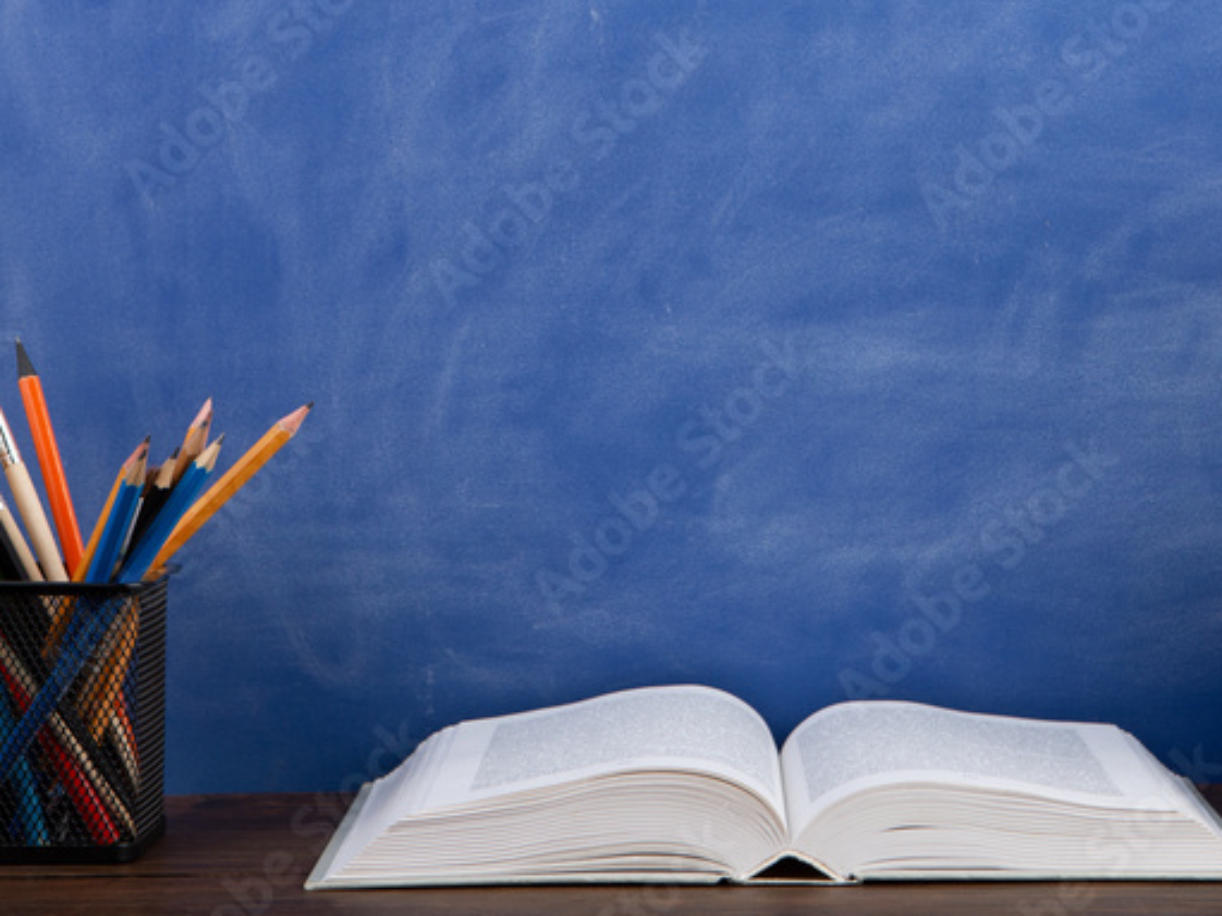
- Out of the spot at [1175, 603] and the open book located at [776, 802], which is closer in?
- the open book located at [776, 802]
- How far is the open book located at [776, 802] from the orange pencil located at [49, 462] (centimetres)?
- approximately 28.9 cm
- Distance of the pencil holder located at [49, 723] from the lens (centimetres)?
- approximately 99.0 cm
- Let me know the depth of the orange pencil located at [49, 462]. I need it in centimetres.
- approximately 101.8 cm
